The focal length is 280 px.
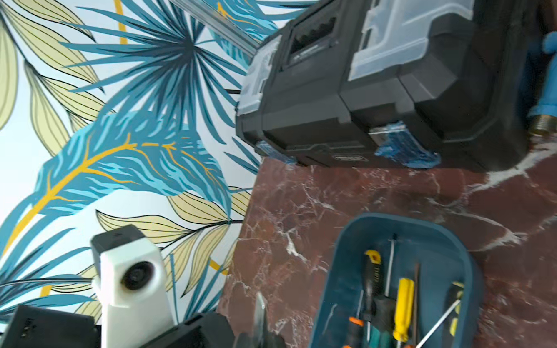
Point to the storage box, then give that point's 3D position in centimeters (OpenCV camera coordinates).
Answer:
(474, 281), at (17.9, 9.2, 26.3)

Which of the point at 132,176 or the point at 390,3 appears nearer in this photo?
the point at 390,3

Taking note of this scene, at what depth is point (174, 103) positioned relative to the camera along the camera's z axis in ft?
2.325

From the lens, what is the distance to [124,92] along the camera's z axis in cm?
64.3

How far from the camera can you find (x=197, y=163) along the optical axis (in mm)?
744

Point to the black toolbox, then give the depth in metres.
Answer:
[412, 85], 0.245 metres

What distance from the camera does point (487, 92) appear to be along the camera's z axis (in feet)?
0.795

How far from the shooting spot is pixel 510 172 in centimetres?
32.1

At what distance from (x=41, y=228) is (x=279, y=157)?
1.675 feet

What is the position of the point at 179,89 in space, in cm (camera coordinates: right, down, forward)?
(-25.5, -19.9, 71.6)

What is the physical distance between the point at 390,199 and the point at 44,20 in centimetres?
73.0

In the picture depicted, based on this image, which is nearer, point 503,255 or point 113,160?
point 503,255

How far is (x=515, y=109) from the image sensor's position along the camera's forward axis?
277mm

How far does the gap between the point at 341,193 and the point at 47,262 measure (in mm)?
617

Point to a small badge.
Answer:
[350,158]

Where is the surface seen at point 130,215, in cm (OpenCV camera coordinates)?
(-35.4, 9.3, 64.8)

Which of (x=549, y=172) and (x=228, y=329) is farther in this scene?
(x=549, y=172)

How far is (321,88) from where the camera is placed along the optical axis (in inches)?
13.25

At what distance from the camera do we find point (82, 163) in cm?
59.4

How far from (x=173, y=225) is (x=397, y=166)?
54.7 cm
